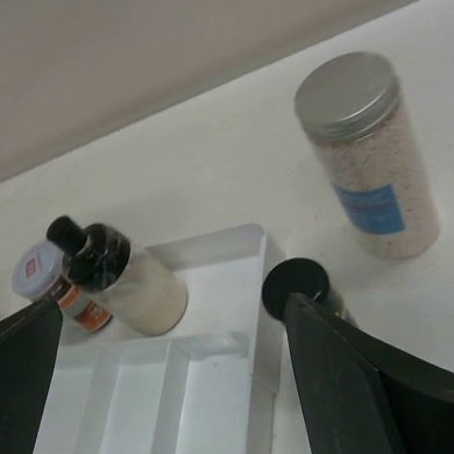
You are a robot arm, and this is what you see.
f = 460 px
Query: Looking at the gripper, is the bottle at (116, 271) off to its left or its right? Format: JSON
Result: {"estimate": "left"}
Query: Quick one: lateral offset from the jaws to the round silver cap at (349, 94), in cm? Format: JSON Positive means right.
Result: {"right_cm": 9.7}
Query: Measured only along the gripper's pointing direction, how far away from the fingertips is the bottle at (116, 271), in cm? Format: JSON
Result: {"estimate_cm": 14.4}
